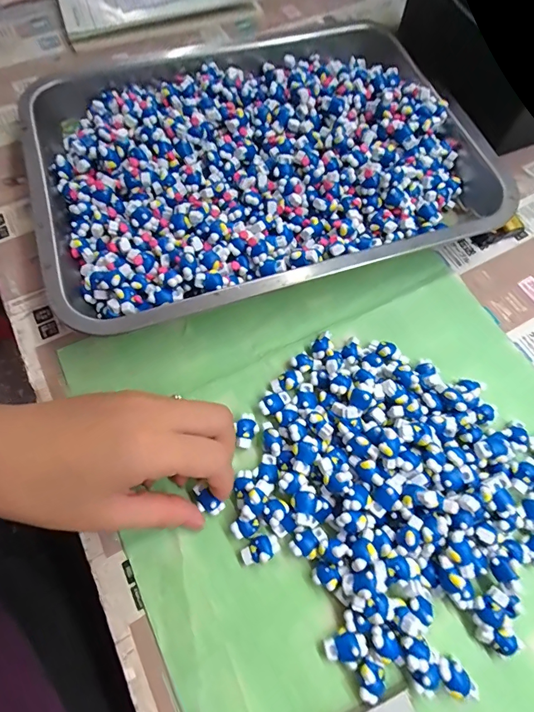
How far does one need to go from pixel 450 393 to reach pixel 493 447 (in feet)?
0.134

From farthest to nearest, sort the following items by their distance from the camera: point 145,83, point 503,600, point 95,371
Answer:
point 145,83 > point 95,371 > point 503,600

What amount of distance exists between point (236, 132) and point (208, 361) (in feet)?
0.614

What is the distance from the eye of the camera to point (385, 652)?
0.644ft

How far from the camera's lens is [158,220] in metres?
0.273

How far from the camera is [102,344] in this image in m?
0.275

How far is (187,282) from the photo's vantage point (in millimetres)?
248

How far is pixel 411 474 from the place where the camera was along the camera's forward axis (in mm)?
226

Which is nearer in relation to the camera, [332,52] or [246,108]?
[246,108]

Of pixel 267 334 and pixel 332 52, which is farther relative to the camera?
pixel 332 52

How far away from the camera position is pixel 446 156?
312 millimetres

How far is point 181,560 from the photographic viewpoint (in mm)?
219

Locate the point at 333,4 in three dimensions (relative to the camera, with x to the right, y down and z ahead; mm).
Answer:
(72, -382, 412)

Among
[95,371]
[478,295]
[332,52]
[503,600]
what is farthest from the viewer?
[332,52]

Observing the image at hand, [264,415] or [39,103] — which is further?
[39,103]

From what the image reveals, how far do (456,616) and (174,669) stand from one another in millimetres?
159

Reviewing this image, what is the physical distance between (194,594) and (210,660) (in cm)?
3.2

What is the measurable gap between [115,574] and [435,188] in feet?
1.174

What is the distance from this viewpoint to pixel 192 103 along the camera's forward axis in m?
0.300

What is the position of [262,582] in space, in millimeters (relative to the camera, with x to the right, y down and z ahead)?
(-2, 129, 216)

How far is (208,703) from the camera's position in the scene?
19.4 cm

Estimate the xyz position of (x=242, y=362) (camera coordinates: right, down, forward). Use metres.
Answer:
(-0.017, 0.005, 0.271)

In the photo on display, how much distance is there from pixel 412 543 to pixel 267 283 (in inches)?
6.77
